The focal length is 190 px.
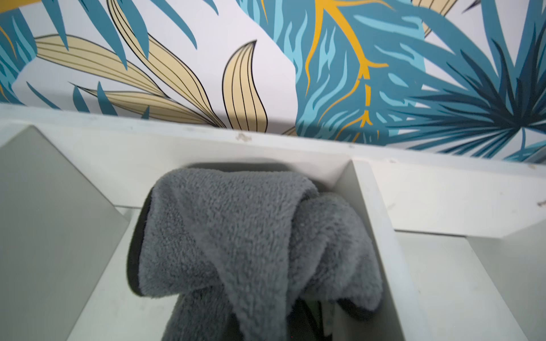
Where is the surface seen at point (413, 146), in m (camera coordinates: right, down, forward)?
(0.318, -0.045, 0.418)

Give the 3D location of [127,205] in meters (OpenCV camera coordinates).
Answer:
(-0.124, 0.030, 0.168)

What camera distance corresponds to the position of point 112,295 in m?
0.151

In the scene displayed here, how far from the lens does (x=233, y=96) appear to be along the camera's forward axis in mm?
352

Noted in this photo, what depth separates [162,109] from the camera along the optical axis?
14.74 inches

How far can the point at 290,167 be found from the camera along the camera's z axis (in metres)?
0.124

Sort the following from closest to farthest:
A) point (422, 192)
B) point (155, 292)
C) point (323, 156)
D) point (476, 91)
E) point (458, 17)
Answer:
1. point (155, 292)
2. point (323, 156)
3. point (422, 192)
4. point (458, 17)
5. point (476, 91)

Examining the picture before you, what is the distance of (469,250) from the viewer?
211 millimetres

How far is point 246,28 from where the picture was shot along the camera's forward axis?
27.8 cm

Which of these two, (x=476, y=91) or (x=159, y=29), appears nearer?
(x=159, y=29)

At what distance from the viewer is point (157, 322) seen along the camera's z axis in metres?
0.144

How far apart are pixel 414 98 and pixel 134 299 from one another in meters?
0.468

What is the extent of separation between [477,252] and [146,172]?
332mm

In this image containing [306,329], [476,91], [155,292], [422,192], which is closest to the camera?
[306,329]

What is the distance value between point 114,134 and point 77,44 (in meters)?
0.327

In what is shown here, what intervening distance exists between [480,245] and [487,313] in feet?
0.206

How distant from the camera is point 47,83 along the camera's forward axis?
34.4cm

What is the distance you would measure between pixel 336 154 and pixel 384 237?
0.157 ft

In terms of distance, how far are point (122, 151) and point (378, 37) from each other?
13.57 inches

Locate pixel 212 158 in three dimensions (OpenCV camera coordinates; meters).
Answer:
(-0.035, -0.006, 0.120)

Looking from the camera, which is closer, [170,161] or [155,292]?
[155,292]

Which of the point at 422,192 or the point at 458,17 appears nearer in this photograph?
the point at 422,192

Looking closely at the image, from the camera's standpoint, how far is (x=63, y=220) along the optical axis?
0.126 m
